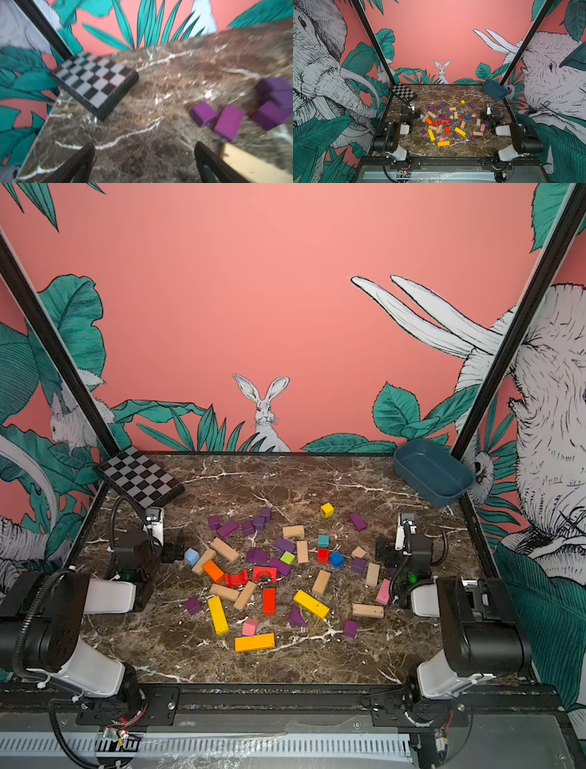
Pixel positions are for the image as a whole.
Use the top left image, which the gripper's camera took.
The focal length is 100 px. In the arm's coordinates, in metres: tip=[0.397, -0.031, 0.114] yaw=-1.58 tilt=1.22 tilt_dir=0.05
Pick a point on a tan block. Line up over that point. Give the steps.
Tan block: pixel (247, 161)
Spot straight below the gripper: (153, 165)
Error right in the picture ≈ 0.130 m
Error up in the picture ≈ -0.002 m
Picture right, in the arm's axes = (cos(yaw), sin(yaw)) = (cos(-1.58), sin(-1.58)) = (-0.009, -1.000)
Picture up, in the arm's axes = (-sin(yaw), cos(yaw)) = (1.000, -0.009)
Move = error right * picture right + error up * picture up = 0.130 * (-0.009, -1.000) + (-0.002) * (1.000, -0.009) = (-0.003, -0.130) m
New position = tip + move = (0.397, -0.031) + (-0.003, -0.130) = (0.394, -0.161) m
Distance to move = sqrt((-0.003)^2 + (-0.130)^2) = 0.130 m
Lined up before moving (within 0.02 m)? 0.130 >= 0.02, so no
